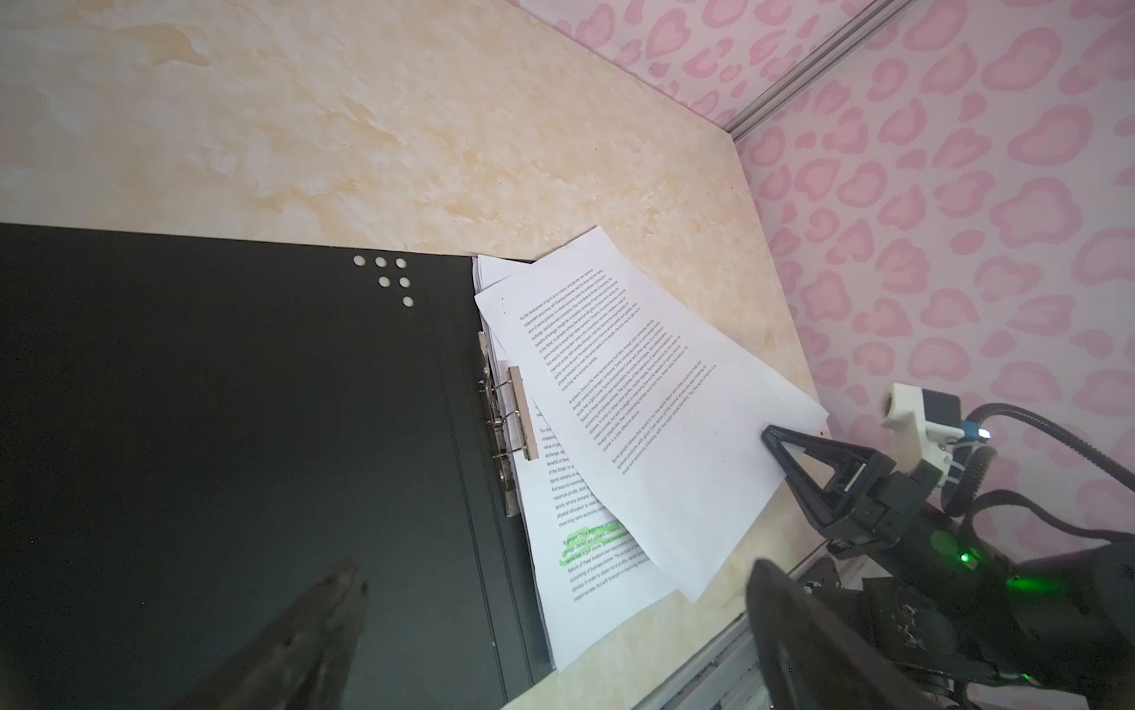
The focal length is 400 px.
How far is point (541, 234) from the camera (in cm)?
40.6
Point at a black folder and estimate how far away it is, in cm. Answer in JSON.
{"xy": [242, 410], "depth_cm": 22.3}
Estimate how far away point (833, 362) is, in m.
0.734
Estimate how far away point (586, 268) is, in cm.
42.7
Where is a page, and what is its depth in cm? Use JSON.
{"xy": [656, 397], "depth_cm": 41.7}
